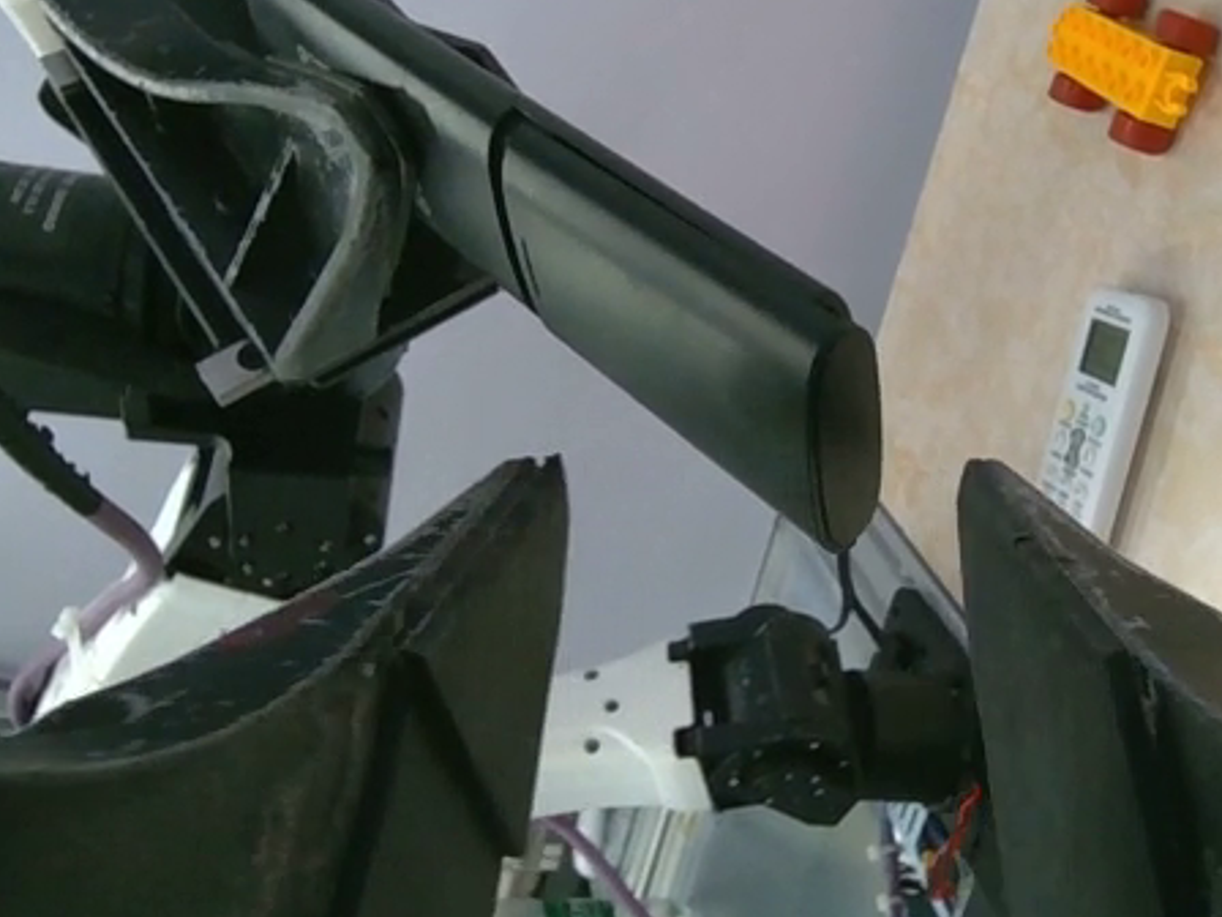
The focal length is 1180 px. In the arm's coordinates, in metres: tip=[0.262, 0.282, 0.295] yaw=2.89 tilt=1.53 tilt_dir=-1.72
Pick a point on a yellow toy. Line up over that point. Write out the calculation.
Yellow toy: pixel (1119, 69)
Going straight down, the gripper lands at: (754, 479)
Offset right in the image: about -0.163 m, ignoring height (the point only appears right of the landing spot because of the viewpoint)
Offset up in the image: about 0.324 m
Image right, in the arm's axes = (cos(yaw), sin(yaw)) = (cos(2.89), sin(2.89)) = (-0.969, 0.249)
Image up, in the arm's axes = (-sin(yaw), cos(yaw)) = (-0.249, -0.969)
Move = offset right * image right + offset up * image up = -0.163 * (-0.969, 0.249) + 0.324 * (-0.249, -0.969) = (0.077, -0.355) m
Target = tip + move = (0.262, 0.282) + (0.077, -0.355) = (0.339, -0.073) m
Distance to move = sqrt(0.077^2 + (-0.355)^2) = 0.363 m
Lined up to begin with (within 0.02 m)? 0.363 >= 0.02, so no
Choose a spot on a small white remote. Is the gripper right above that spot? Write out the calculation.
Small white remote: pixel (1127, 323)
Going straight down, the gripper lands at: (754, 479)
Offset right in the image: about -0.204 m, ignoring height (the point only appears right of the landing spot because of the viewpoint)
Offset up in the image: about 0.214 m
Image right, in the arm's axes = (cos(yaw), sin(yaw)) = (cos(2.89), sin(2.89)) = (-0.969, 0.249)
Image up, in the arm's axes = (-sin(yaw), cos(yaw)) = (-0.249, -0.969)
Move = offset right * image right + offset up * image up = -0.204 * (-0.969, 0.249) + 0.214 * (-0.249, -0.969) = (0.144, -0.258) m
Target = tip + move = (0.262, 0.282) + (0.144, -0.258) = (0.406, 0.024) m
Distance to move = sqrt(0.144^2 + (-0.258)^2) = 0.295 m
Lined up (within 0.02 m)? 0.295 >= 0.02, so no
